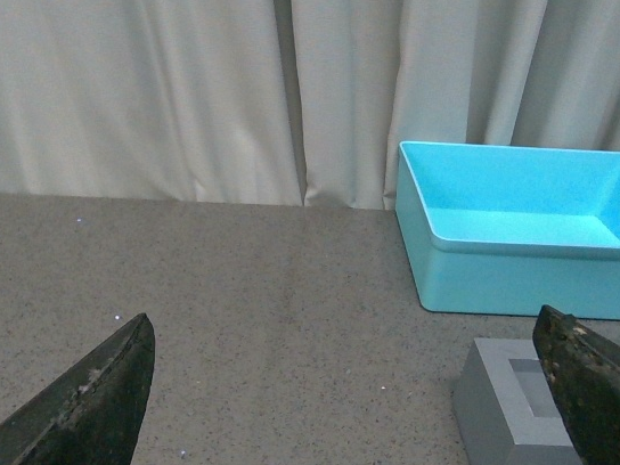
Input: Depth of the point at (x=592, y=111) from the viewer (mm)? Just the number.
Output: 628
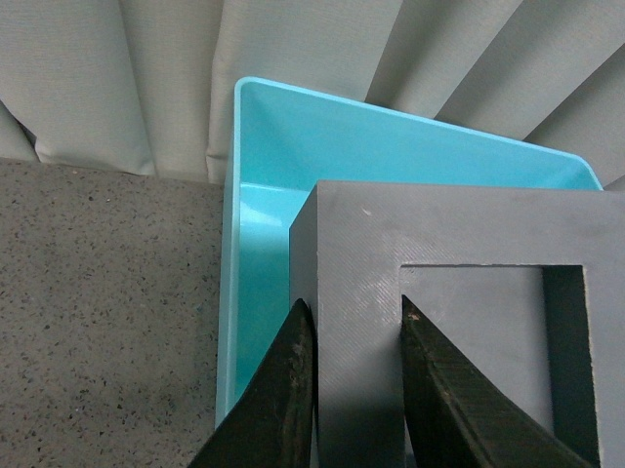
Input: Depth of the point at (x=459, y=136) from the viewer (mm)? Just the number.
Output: 305
